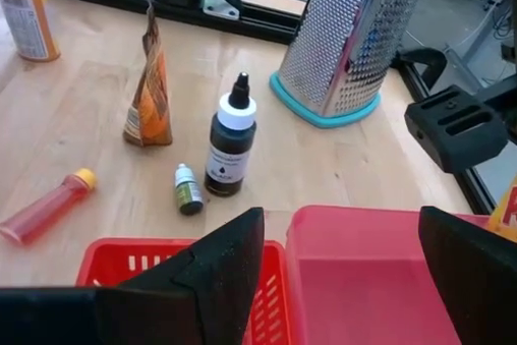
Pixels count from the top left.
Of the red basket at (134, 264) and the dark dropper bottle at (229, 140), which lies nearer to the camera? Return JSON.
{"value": "red basket"}
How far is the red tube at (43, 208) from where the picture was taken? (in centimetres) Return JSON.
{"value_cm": 22.9}
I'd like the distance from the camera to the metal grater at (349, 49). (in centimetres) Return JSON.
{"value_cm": 35.1}
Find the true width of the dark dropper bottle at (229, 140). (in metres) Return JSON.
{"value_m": 0.034}
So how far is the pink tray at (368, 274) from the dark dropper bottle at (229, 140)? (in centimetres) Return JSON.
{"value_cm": 16.6}
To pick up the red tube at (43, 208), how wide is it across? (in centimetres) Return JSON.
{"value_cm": 1.9}
